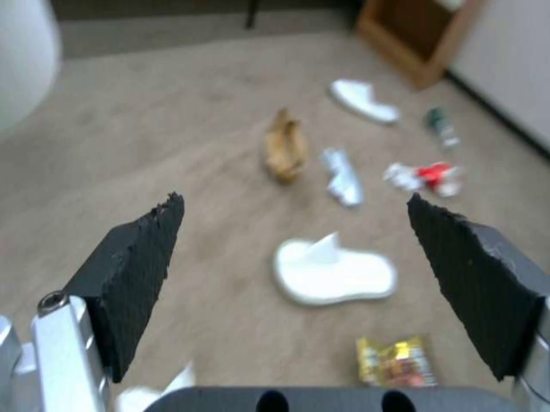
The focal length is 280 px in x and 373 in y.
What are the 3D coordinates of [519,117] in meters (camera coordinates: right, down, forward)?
(1.147, -0.318, 1.307)

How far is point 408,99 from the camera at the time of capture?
1.175m

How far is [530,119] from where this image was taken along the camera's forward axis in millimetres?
1281

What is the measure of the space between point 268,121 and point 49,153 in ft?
1.650

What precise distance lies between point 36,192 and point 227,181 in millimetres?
342

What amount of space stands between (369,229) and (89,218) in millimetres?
593

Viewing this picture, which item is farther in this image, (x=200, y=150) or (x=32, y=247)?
(x=200, y=150)

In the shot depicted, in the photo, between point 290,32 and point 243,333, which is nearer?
point 243,333

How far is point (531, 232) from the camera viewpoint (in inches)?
35.97

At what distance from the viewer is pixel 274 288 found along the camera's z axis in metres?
0.523

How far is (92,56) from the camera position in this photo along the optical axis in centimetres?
72.0

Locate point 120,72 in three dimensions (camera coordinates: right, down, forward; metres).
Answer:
(-0.409, -0.264, 0.720)

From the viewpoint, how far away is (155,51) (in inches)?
31.99

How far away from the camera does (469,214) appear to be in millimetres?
859

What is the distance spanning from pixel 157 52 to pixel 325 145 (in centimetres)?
53.5

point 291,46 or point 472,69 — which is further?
point 472,69

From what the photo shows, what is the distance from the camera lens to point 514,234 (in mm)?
877

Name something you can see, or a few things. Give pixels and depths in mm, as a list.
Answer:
- slipper (334, 272): 551 mm
